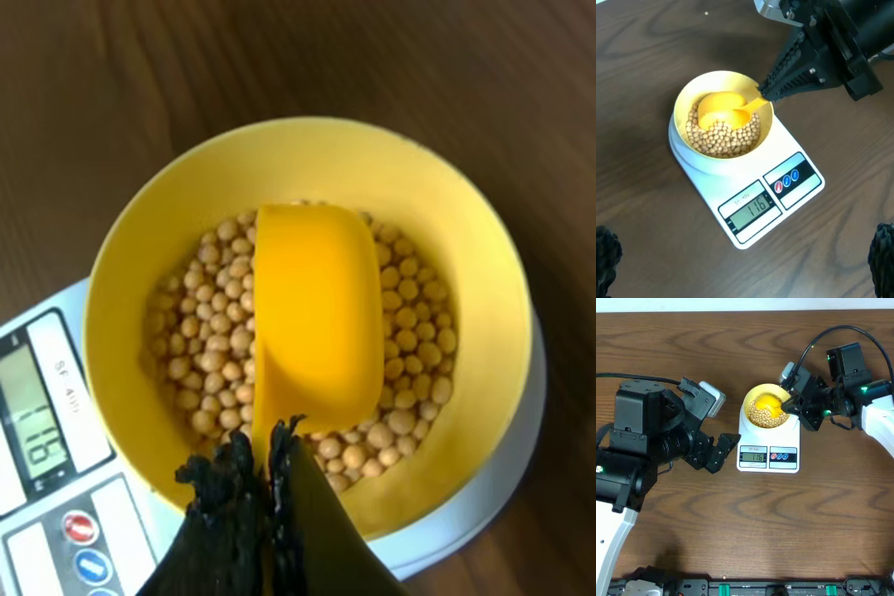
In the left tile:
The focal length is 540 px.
* **the pale yellow bowl at pixel (136,249) camera depth (m):** 0.167
* **the yellow scoop at pixel (315,315) actual length (m):** 0.060
* **required jaw opening for the yellow scoop at pixel (315,315) (m):** 0.032
* **farther from camera (the tan beans at pixel (418,348) vs the yellow scoop at pixel (315,315)):** tan beans
